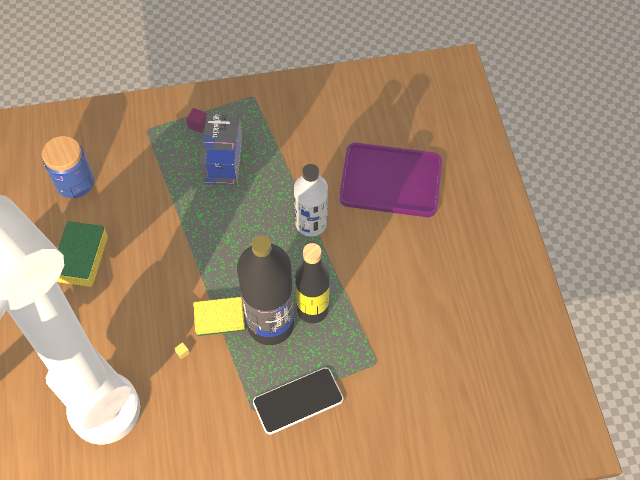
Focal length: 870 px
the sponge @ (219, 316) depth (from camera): 1.60 m.
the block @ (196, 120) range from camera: 1.80 m.
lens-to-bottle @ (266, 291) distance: 1.40 m.
